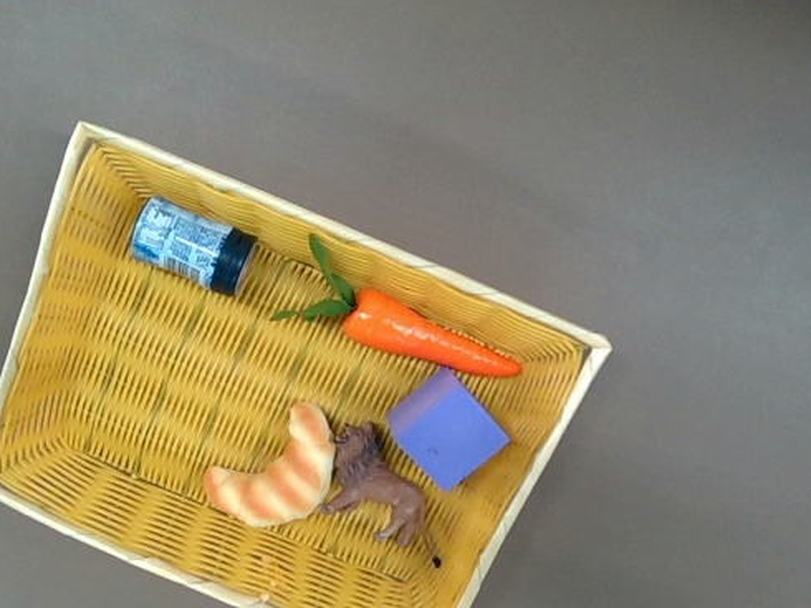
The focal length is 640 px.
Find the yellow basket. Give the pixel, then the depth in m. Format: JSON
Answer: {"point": [33, 338], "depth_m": 0.46}
